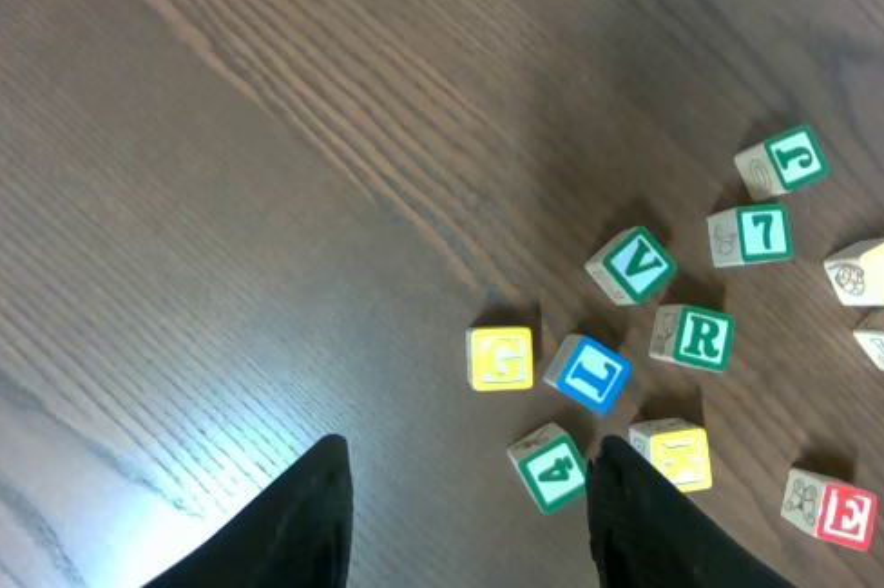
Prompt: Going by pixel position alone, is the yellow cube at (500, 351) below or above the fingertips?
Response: above

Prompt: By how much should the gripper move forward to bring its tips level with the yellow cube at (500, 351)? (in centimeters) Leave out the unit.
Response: 17.2

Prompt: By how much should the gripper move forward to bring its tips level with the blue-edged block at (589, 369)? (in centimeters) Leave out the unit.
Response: 17.0

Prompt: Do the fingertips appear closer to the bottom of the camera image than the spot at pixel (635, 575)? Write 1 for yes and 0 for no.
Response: 0

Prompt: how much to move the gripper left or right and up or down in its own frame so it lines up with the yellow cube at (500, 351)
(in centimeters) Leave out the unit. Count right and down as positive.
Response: [1.7, 9.6]

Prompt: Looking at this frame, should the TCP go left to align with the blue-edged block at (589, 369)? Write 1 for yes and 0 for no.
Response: 0

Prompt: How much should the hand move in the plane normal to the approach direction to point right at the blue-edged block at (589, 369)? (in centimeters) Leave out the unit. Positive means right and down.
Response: [6.2, 10.6]

